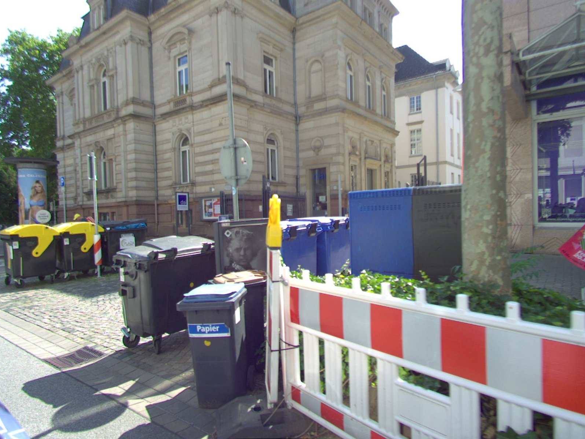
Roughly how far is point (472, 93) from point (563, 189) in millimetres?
8733

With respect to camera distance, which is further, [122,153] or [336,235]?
[122,153]

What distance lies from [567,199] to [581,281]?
4.38 meters

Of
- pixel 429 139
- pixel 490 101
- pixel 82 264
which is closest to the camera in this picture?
pixel 490 101

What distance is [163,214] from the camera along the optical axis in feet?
66.4

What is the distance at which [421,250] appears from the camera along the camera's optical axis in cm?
522

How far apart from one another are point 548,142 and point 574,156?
0.64m

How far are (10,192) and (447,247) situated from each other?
62329 mm

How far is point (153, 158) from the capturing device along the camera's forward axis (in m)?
20.6

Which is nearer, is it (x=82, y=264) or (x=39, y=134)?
(x=82, y=264)

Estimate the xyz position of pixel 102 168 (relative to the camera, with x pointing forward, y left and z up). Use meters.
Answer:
(22.39, 11.93, 3.12)

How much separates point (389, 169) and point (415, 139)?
1665cm

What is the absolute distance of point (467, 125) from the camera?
266cm

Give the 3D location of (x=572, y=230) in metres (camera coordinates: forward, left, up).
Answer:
(8.86, -6.54, -0.26)

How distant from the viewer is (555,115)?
9.07 metres

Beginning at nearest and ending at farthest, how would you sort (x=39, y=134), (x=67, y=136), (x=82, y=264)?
1. (x=82, y=264)
2. (x=67, y=136)
3. (x=39, y=134)

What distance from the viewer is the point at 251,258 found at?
440cm

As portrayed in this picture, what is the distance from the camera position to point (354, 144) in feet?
70.6

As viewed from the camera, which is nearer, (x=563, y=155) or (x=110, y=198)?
(x=563, y=155)

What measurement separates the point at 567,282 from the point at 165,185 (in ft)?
60.8

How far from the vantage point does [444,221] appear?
16.6 feet

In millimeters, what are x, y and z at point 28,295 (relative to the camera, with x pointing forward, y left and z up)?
(7552, 5651, -1570)

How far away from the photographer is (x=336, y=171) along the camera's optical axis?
20007mm
